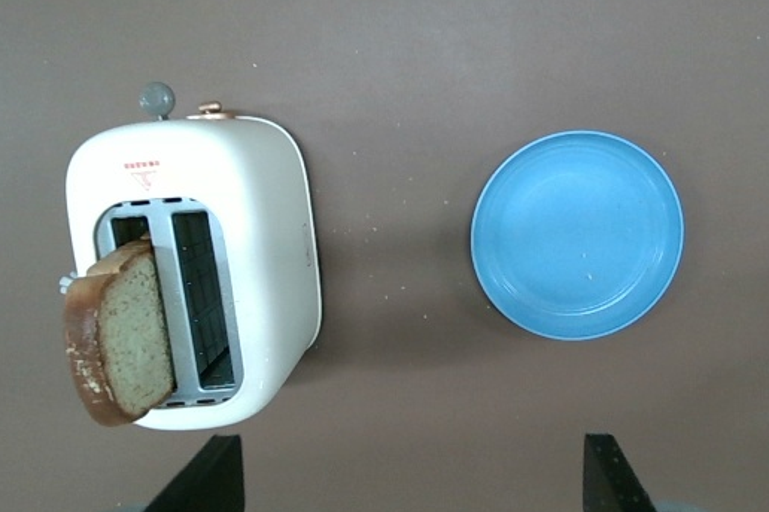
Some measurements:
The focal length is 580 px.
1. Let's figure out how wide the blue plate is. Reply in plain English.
About 0.200 m, judging by the image.
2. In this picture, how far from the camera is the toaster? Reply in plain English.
I'd say 0.403 m.
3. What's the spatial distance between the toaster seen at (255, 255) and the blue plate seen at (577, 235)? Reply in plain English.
About 0.298 m.
